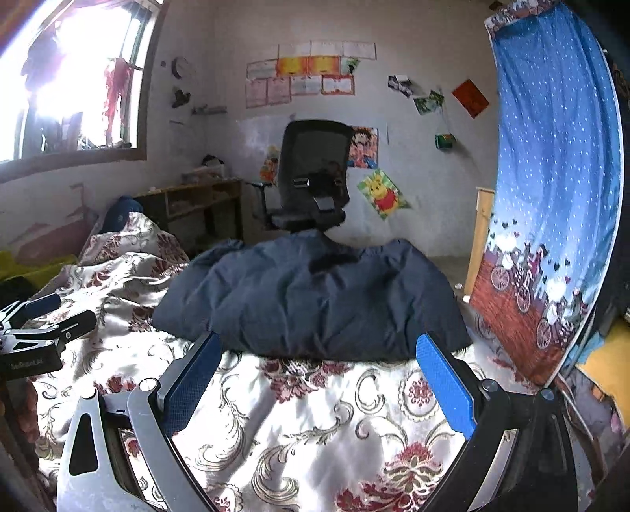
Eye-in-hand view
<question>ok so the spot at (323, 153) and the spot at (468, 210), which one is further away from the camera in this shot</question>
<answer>The spot at (468, 210)</answer>
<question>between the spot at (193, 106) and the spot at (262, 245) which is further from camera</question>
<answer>The spot at (193, 106)</answer>
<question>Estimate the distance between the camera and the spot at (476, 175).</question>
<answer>Approx. 1.81 metres</answer>
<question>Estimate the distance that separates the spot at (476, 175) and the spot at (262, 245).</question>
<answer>Approx. 2.25 metres</answer>
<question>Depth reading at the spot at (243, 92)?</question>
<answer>Approx. 1.70 metres</answer>
